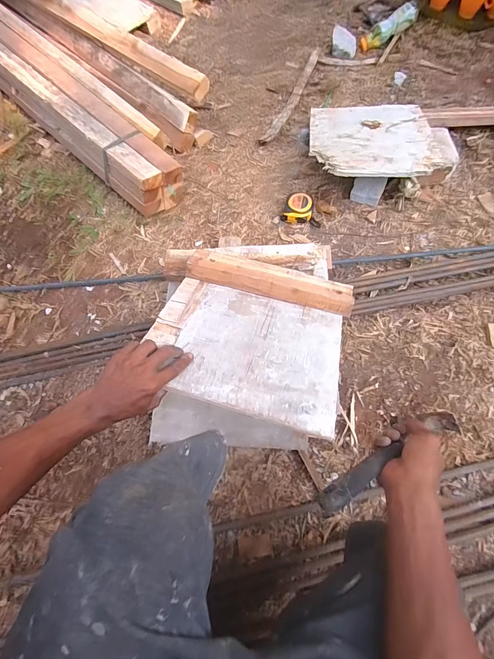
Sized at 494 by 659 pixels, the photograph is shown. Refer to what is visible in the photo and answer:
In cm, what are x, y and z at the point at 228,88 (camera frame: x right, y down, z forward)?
(-6.1, -78.7, 106.2)

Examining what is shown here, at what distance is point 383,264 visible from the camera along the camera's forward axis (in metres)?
0.783

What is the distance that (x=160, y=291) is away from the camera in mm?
776

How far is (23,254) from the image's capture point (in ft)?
2.830

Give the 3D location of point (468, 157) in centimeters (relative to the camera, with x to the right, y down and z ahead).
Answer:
(59.9, -46.6, 87.9)

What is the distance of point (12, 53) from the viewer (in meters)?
0.975

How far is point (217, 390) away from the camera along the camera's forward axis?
0.443 m

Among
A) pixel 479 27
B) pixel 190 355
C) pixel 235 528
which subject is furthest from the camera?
pixel 479 27

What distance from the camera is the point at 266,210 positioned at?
87.4 centimetres

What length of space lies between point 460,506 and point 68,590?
2.096ft

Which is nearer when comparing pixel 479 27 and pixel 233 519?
pixel 233 519

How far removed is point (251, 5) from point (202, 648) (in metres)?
1.755

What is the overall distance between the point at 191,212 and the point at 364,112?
1.866 ft

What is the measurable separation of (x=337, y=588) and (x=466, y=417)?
449mm

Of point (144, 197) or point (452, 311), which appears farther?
point (144, 197)

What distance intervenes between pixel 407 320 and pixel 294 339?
0.343 metres

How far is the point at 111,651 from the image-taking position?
226 millimetres

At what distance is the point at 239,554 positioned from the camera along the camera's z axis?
1.865ft

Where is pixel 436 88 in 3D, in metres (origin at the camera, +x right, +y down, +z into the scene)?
(0.583, -0.740, 1.000)

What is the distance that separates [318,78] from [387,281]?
30.57 inches

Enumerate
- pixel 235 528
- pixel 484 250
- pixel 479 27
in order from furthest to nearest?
pixel 479 27 → pixel 484 250 → pixel 235 528

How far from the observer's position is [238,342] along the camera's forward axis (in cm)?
51.2

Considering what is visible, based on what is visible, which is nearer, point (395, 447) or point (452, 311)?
point (395, 447)
